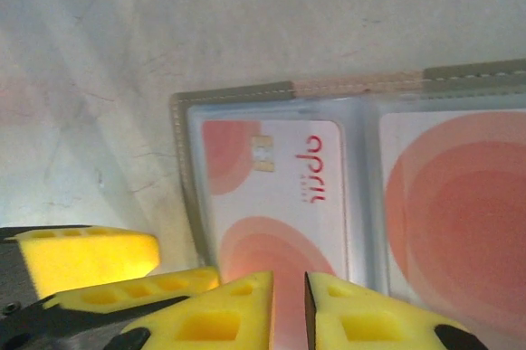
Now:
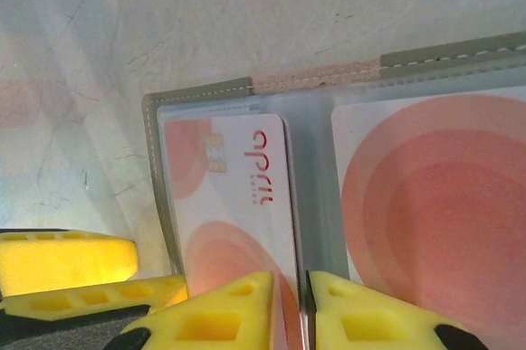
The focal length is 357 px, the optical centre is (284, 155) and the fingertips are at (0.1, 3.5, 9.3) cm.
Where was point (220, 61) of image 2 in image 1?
[245, 62]
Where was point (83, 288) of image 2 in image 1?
[125, 282]
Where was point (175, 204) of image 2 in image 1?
[212, 200]
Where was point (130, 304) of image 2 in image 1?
[169, 296]
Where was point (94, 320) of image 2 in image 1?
[139, 312]
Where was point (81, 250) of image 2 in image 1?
[105, 245]
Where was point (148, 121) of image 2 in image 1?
[177, 120]
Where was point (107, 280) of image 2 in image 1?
[136, 274]
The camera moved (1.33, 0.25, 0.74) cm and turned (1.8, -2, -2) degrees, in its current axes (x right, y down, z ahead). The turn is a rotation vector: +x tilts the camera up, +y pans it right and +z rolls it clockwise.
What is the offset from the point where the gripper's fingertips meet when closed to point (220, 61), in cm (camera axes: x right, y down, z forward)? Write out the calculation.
Same point in image 1: (245, 62)
Lens distortion: small
Corrected for the turn = (245, 62) rotated by (-1.8, 2, 2) degrees = (261, 73)
Shift in x = 261 - 220 = 41 px
Pixels from centre = 261 - 284 = -23 px
Depth = (focal length * move right - pixels from centre * move ahead) / shift = (357 * 1.33 - (-23) * 0.74) / 41 = (474.81 - (-17.02)) / 41 = 491.83 / 41 = 12.0 cm
Right of the camera = (x - centre x) * depth / focal length = (220 - 284) * 12.0 / 357 = -2.2 cm
Down from the camera = (y - centre y) * depth / focal length = (61 - 155) * 12.0 / 357 = -3.2 cm
Offset = (right, down, depth) - fingertips = (-2.2, -3.2, 12.0) - (0.1, 3.5, 9.3) = (-2.3, -6.7, 2.7) cm
If I closed now, would that point be between the fingertips? no
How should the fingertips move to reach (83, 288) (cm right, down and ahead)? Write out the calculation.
Same point in image 1: (125, 282)
Lens distortion: small
Corrected for the turn = (125, 282) rotated by (-1.8, 2, 2) degrees = (134, 287)
Shift in x = 134 - 83 = 51 px
Pixels from centre = 134 - 284 = -150 px
Depth = (focal length * move right - pixels from centre * move ahead) / shift = (357 * 1.33 - (-150) * 0.74) / 51 = (474.81 - (-111)) / 51 = 585.81 / 51 = 11.5 cm
Right of the camera = (x - centre x) * depth / focal length = (83 - 284) * 11.5 / 357 = -6.5 cm
Down from the camera = (y - centre y) * depth / focal length = (288 - 155) * 11.5 / 357 = 4.3 cm
Offset = (right, down, depth) - fingertips = (-6.5, 4.3, 11.5) - (0.1, 3.5, 9.3) = (-6.6, 0.8, 2.2) cm
If I closed now, would that point be between the fingertips? no
